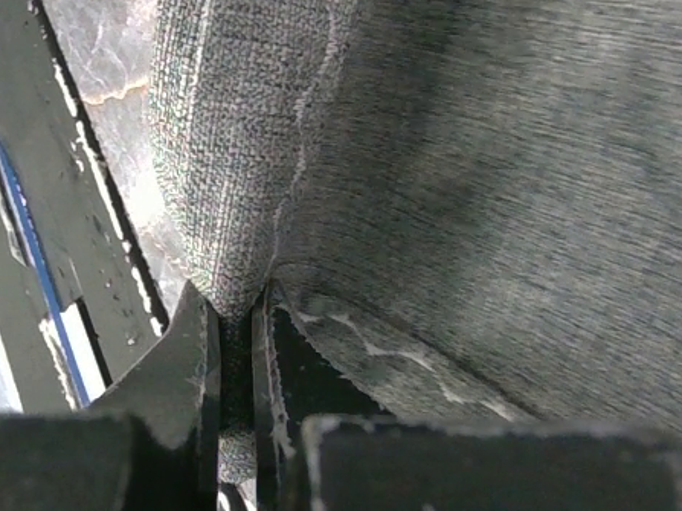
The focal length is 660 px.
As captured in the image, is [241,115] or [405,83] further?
[405,83]

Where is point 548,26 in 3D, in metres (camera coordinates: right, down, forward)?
(0.042, -0.047, 0.140)

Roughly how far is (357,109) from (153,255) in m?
0.099

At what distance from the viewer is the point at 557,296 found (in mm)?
145

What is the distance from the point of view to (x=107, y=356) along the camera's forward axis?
9.88 inches

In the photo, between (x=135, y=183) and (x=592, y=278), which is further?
(x=135, y=183)

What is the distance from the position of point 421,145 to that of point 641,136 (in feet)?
0.154

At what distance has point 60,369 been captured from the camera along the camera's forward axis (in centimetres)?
27.0

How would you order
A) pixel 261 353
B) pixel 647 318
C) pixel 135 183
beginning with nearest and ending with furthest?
pixel 261 353
pixel 647 318
pixel 135 183

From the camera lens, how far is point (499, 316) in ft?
0.504

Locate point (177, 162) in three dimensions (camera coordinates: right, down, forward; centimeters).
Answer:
(-2.8, -1.6, 11.1)

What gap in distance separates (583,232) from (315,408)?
0.083 metres

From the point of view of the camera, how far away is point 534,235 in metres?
0.147

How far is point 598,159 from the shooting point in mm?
137

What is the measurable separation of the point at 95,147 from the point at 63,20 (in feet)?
0.186

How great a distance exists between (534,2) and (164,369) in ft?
0.351

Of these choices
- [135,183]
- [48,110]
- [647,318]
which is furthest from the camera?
[48,110]

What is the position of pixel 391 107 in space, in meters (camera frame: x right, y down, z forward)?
(0.012, -0.037, 0.164)

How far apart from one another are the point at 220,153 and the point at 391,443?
0.272ft

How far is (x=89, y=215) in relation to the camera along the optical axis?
25.2 centimetres

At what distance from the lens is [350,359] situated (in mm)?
177

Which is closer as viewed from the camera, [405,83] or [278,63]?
[278,63]

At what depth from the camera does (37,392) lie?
0.284 m
